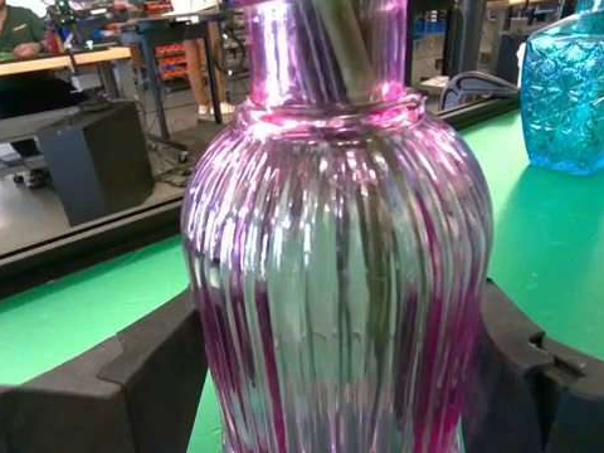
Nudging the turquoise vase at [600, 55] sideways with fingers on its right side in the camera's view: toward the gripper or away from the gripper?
toward the gripper
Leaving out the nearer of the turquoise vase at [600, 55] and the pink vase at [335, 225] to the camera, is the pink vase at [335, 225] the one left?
no
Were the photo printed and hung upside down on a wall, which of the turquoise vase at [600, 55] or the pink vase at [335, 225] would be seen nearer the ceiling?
the pink vase
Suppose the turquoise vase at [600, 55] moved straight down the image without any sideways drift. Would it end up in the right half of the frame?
yes
